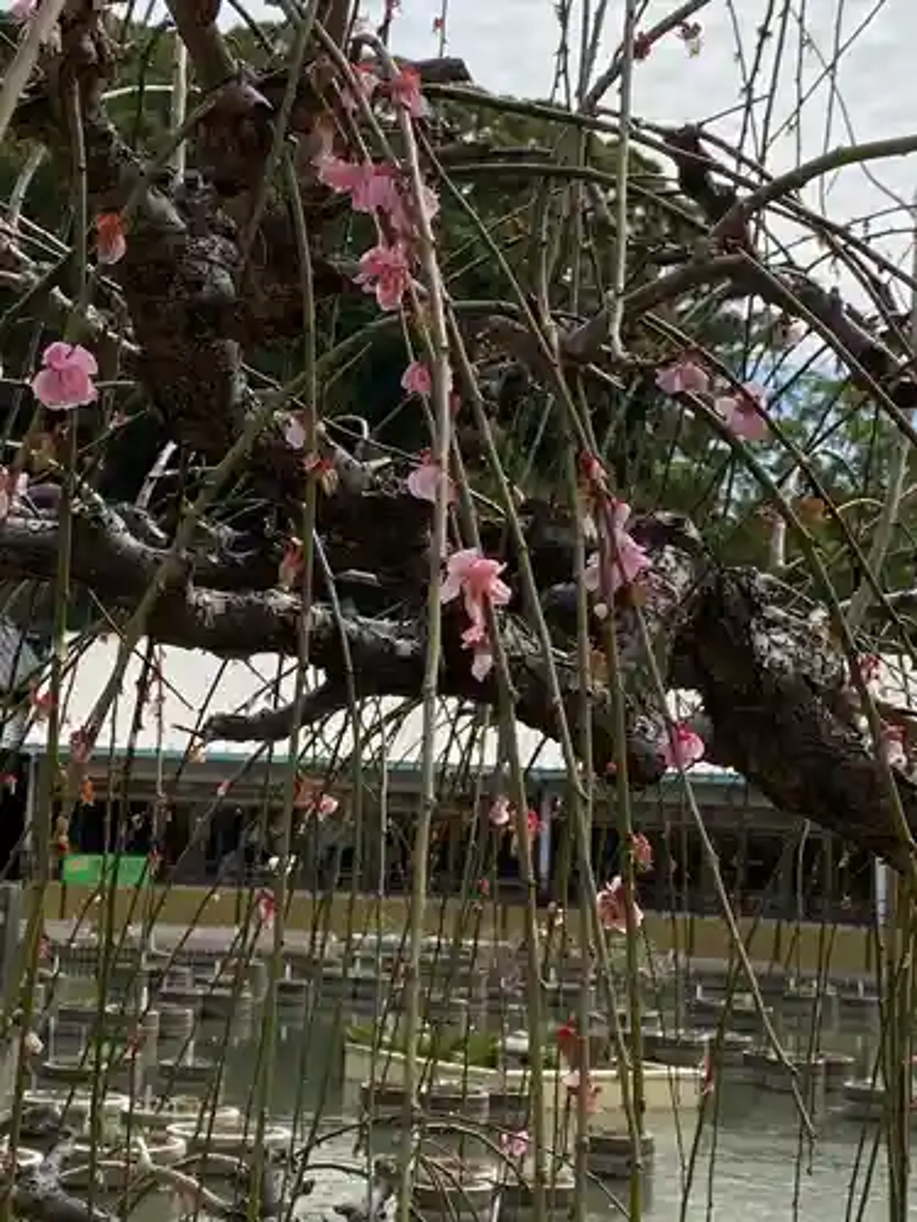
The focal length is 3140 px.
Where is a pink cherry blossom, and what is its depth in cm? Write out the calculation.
Location: (475, 602)
Endpoints: (470, 548), (482, 680)
Apparent size = √((482 - 470)² + (680 - 548)²) = 133 px
True size ≈ 5.0 cm
Distance = focal length × true size / apparent size = 3140 × 5.0 / 133 = 118.0 cm
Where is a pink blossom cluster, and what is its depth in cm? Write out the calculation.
Location: (382, 191)
Endpoints: (365, 64), (387, 309)
Apparent size = √((387 - 365)² + (309 - 64)²) = 246 px
True size ≈ 9.5 cm
Distance = focal length × true size / apparent size = 3140 × 9.5 / 246 = 121.3 cm
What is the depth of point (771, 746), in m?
1.432
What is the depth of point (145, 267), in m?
1.339
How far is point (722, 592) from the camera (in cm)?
142.8
